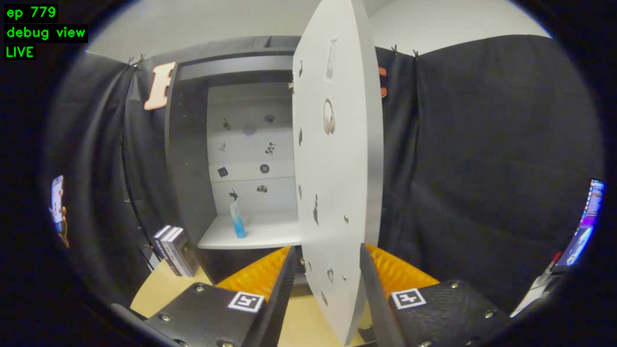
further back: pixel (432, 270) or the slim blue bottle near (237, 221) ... pixel (432, 270)
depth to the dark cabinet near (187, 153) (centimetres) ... 51.3
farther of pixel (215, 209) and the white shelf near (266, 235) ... pixel (215, 209)
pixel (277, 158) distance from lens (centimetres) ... 75.6
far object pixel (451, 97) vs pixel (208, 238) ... pixel (451, 97)
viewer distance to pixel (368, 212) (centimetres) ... 15.4
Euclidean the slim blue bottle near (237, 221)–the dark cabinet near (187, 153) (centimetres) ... 28.7
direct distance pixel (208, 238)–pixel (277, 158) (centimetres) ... 43.3
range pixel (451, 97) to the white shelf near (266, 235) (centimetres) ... 100.5
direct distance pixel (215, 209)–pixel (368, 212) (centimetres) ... 70.8
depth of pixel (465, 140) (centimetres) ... 60.4
